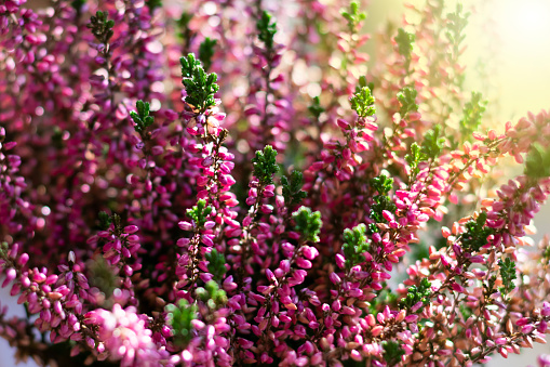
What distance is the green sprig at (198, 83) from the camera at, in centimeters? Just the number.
20.0
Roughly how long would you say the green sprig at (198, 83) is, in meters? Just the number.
0.016
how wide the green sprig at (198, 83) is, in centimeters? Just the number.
0.9
